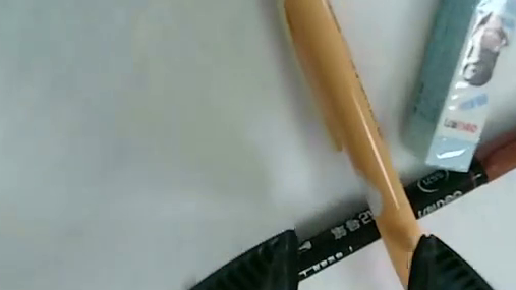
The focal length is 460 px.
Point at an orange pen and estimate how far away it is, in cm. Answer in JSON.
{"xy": [316, 38], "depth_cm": 14.2}
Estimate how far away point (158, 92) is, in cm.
15.9
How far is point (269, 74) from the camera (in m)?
0.17
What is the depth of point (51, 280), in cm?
17.5
